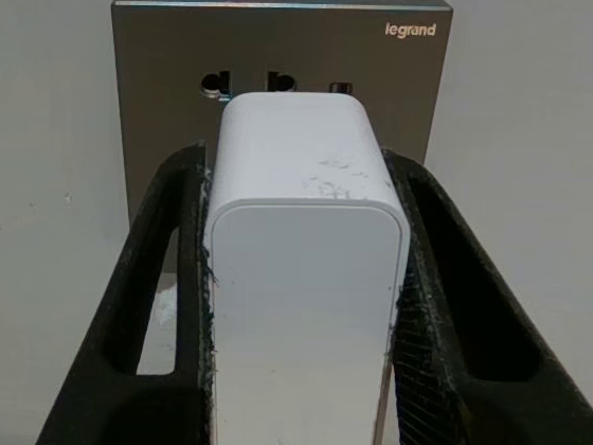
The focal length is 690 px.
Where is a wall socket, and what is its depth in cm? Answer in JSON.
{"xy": [281, 47], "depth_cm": 16.6}
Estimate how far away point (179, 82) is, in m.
0.17
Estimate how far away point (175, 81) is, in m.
0.17
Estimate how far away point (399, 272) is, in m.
0.09
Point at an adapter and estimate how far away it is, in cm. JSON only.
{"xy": [301, 307], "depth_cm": 9.1}
